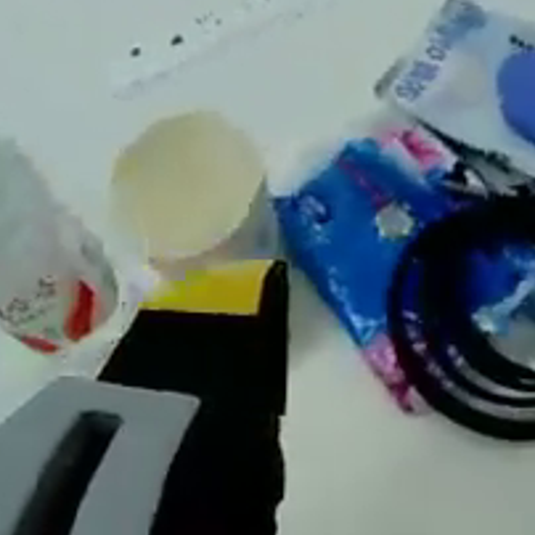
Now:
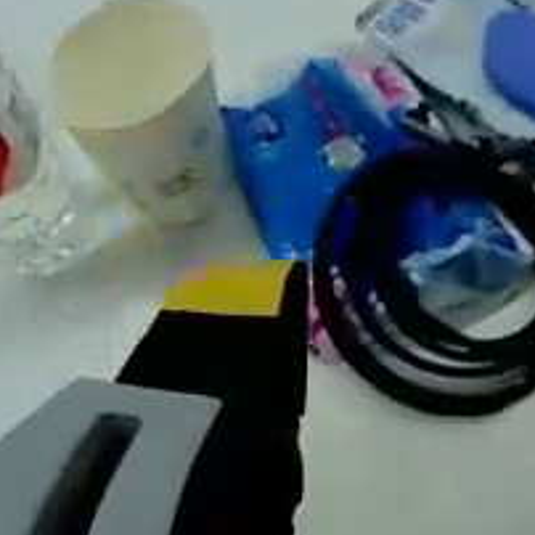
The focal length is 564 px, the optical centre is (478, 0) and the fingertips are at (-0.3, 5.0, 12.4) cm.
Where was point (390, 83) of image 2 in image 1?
[421, 146]
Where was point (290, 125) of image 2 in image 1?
[337, 205]
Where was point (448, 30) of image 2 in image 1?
[463, 83]
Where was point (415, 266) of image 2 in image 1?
[485, 317]
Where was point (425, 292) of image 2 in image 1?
[496, 338]
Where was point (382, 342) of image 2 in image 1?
[462, 385]
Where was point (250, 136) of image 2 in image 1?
[302, 222]
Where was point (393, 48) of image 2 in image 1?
[416, 112]
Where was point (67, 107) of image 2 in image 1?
[138, 239]
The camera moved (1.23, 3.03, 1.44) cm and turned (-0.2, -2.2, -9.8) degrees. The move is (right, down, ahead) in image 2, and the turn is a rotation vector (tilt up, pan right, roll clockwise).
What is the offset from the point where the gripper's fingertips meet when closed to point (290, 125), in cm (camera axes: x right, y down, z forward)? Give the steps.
Match in image 1: (337, 205)
Lens distortion: too large to triangulate
Depth by eye: about 25.5 cm
Right of the camera: about -9.0 cm
Down from the camera: about 6.0 cm
Offset = (right, down, depth) - fingertips = (-9.0, 6.0, 25.5) - (-0.3, 5.0, 12.4) = (-8.7, 1.0, 13.1) cm
Between the fingers? no
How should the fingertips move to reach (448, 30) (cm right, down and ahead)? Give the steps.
Match in image 1: (463, 83)
Lens distortion: small
Corrected for the turn = (463, 83) rotated by (0.2, 2.2, 9.8) degrees = (471, 79)
Disparity in y = 79 - 30 = 49 px
Pixels from centre = 79 - 0 = 79 px
Depth = (focal length * move down - pixels from centre * move ahead) / disparity = (564 * 3.03 - 79 * 1.44) / 49 = (1708.92 - 113.76) / 49 = 1595.16 / 49 = 32.6 cm
Right of the camera = (x - centre x) * depth / focal length = (448 - 478) * 32.6 / 564 = -1.7 cm
Down from the camera = (y - centre y) * depth / focal length = (30 - 0) * 32.6 / 564 = 1.7 cm
Offset = (right, down, depth) - fingertips = (-1.7, 1.7, 32.6) - (-0.3, 5.0, 12.4) = (-1.4, -3.3, 20.2) cm
Between the fingers? no
